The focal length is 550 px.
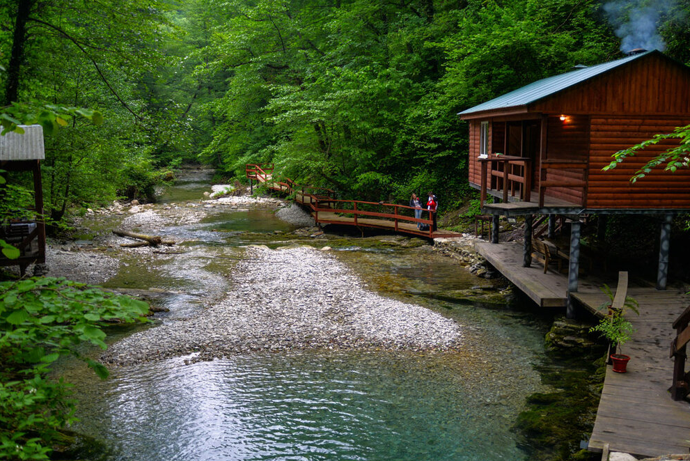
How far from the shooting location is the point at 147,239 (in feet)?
73.0

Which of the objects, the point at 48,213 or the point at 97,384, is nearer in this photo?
the point at 97,384

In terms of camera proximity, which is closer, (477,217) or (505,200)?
(505,200)

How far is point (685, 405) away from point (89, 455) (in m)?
7.94

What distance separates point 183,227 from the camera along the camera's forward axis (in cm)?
2677

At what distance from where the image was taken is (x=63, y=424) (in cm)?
507

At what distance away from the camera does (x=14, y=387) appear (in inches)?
208

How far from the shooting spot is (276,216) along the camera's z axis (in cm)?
3096

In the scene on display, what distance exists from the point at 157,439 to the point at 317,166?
63.1ft

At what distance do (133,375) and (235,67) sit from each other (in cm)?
2483

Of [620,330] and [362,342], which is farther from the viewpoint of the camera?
[362,342]

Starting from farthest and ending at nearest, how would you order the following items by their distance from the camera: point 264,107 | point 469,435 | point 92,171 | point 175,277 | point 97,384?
point 264,107 > point 92,171 > point 175,277 > point 97,384 > point 469,435

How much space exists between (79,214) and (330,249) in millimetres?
9924

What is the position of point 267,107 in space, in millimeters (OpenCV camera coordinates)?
(-3705, -5914, 26936)

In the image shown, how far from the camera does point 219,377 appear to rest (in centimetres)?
1018

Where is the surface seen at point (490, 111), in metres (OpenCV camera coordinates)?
(3.84, -3.14, 14.42)

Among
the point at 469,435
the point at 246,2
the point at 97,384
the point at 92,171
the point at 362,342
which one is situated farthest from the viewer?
the point at 246,2

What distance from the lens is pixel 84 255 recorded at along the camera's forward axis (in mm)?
19291

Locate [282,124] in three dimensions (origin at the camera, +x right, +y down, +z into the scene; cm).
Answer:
(-294, -497, 2631)

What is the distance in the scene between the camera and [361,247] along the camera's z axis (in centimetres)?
2205

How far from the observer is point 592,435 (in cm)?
627

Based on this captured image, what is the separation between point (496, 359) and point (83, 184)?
17820mm

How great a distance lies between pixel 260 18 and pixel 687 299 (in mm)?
26693
